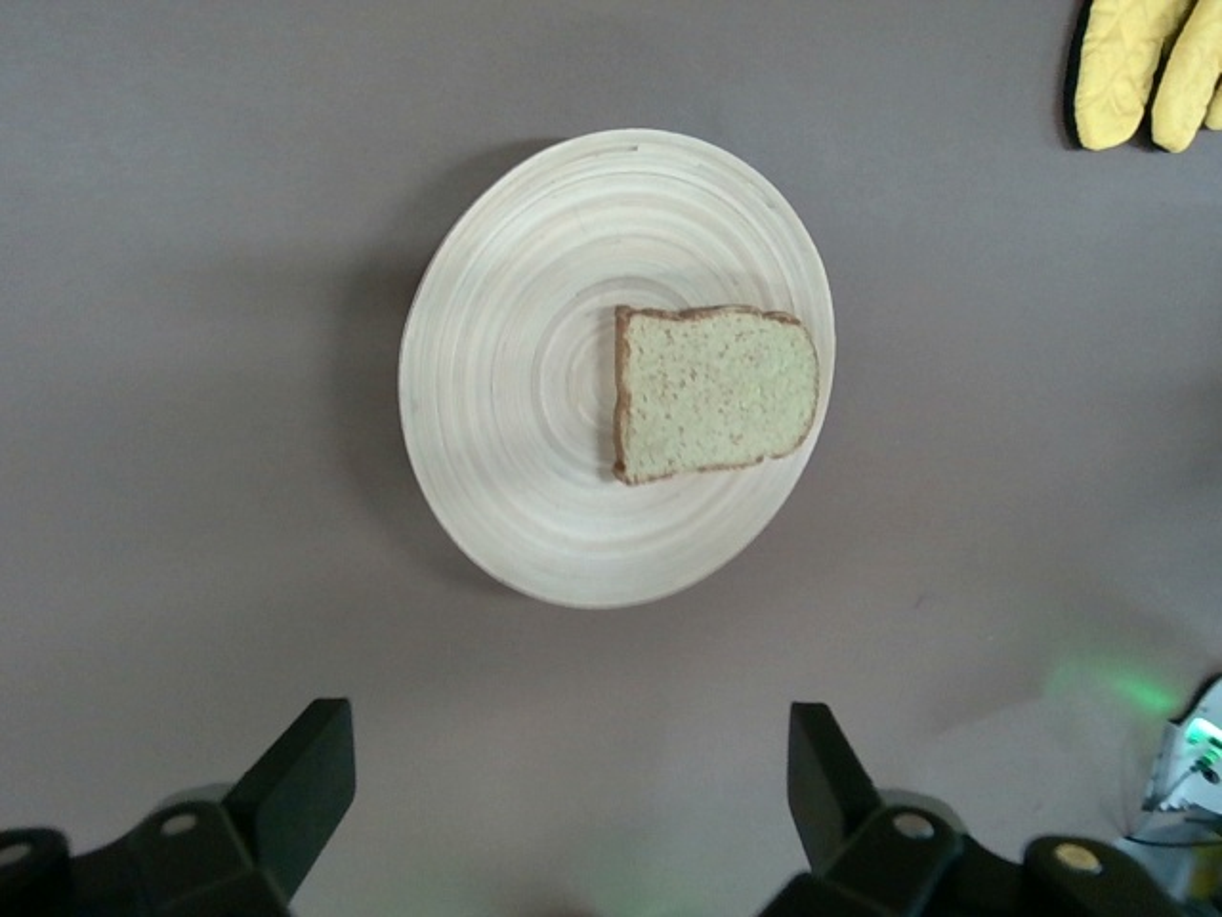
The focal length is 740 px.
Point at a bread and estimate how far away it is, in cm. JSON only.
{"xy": [715, 383], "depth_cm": 49.9}
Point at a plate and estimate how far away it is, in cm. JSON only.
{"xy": [613, 218], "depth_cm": 44.7}
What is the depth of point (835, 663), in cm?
68.9
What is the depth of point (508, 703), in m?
0.544
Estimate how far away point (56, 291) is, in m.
0.357
